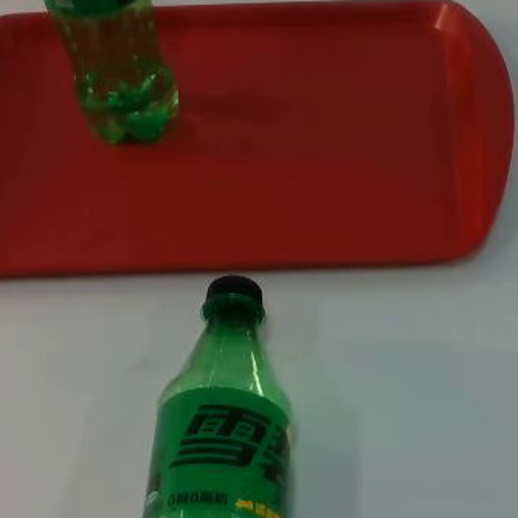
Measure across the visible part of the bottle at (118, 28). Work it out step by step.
Actual span ≈ 5.4 cm
Opposite edges: (63, 42), (154, 20)
Span in the image = √((154 - 63)² + (42 - 20)²) = 94 px
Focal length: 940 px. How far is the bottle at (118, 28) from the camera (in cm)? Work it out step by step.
Depth = focal length · actual span / span in the image = 940 · 5.4 / 94 = 54.0 cm
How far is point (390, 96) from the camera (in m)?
0.635
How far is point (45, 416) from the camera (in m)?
0.478
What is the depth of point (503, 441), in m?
0.455
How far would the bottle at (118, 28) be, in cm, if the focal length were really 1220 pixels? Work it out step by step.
Depth = focal length · actual span / span in the image = 1220 · 5.4 / 94 = 70.1 cm
